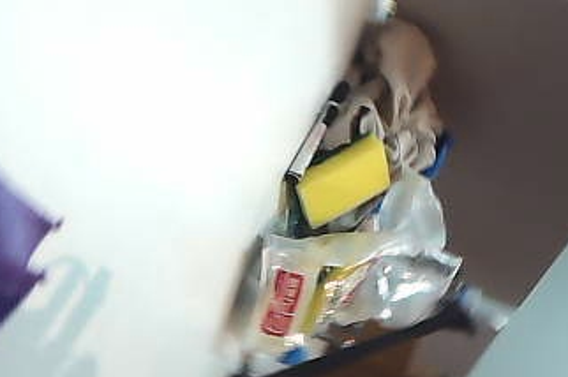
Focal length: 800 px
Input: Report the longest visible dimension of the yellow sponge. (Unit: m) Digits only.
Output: 0.106
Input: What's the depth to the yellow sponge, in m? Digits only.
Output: 0.861
